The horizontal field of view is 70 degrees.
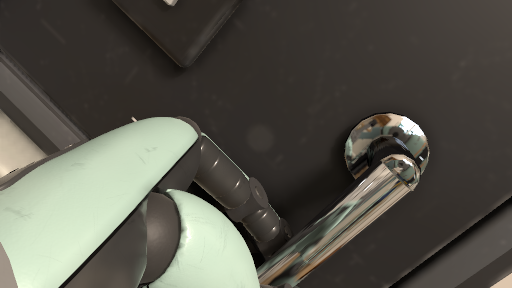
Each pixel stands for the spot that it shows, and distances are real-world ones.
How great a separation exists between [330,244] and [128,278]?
0.095 meters

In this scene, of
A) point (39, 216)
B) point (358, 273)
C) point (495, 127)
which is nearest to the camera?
point (39, 216)

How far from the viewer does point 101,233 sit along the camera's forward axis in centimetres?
6.8

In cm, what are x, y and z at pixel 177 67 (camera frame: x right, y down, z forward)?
(-4.3, -4.2, 20.2)

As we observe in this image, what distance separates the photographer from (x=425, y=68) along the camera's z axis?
0.173 meters

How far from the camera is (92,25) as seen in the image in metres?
0.208

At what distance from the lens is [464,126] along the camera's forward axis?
0.174 metres

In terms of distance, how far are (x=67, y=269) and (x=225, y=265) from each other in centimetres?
4.2

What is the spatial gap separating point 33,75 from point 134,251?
197mm

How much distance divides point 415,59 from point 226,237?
131mm

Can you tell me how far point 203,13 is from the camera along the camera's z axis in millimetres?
182

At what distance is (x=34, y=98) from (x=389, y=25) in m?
0.208

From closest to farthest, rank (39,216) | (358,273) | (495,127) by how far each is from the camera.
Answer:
(39,216), (495,127), (358,273)

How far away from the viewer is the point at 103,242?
0.068m

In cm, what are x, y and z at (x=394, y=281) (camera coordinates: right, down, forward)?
(7.5, 7.5, 19.8)

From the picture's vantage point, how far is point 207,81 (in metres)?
0.199

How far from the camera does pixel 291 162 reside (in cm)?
19.8

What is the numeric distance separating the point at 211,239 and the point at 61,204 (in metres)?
0.037

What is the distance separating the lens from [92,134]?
8.78 inches

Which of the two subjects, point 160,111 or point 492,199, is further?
point 160,111

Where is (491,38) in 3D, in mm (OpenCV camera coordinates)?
(106, -48, 165)

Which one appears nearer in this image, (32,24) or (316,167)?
(316,167)

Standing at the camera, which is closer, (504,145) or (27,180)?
(27,180)
